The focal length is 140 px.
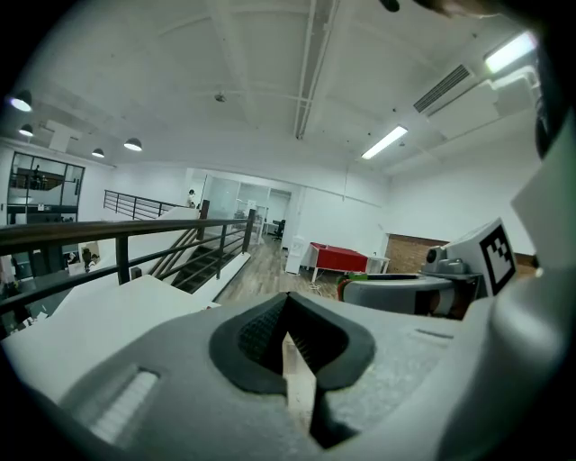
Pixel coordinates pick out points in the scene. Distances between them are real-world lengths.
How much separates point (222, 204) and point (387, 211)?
5989mm

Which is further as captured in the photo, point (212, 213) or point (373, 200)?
point (212, 213)

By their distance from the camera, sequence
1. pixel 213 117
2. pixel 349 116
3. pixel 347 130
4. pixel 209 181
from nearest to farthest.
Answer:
1. pixel 349 116
2. pixel 347 130
3. pixel 213 117
4. pixel 209 181

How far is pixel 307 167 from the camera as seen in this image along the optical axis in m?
3.393

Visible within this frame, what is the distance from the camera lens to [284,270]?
3.175 metres

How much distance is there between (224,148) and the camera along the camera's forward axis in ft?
10.728

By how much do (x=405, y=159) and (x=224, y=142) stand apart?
483.9cm

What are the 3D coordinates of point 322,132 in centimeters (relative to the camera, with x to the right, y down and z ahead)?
(88.4, -240.4, 296.5)

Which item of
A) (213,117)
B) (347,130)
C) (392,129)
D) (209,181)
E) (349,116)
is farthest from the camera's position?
(209,181)

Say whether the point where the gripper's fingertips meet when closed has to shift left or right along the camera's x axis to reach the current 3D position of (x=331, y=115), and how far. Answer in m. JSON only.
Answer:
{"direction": "right", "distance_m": 0.915}

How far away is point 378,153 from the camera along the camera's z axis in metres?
2.878

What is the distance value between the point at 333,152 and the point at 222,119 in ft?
11.099

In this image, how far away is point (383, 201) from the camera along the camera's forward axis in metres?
3.539

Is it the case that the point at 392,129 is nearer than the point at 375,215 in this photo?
Yes

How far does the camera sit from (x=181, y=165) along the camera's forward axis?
3255 mm

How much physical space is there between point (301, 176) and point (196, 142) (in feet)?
10.783

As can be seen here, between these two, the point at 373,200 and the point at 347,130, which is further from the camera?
the point at 373,200

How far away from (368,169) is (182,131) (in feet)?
19.231

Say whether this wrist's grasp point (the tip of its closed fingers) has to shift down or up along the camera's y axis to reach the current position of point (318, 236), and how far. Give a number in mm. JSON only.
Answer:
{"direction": "down", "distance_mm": 175}

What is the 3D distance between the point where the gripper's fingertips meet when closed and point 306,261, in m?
3.576

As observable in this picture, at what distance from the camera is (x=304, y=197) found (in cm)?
346.3

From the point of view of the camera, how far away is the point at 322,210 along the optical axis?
3.500 metres

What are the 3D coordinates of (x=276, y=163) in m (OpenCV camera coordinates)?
(-0.286, -1.692, 3.358)

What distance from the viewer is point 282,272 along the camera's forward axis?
9.996ft

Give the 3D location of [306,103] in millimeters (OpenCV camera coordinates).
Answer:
(357, -2356, 2035)

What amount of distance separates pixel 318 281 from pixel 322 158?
3.132 meters

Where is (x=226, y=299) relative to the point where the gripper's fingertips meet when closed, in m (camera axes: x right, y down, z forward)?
(-0.837, 0.918, 1.510)
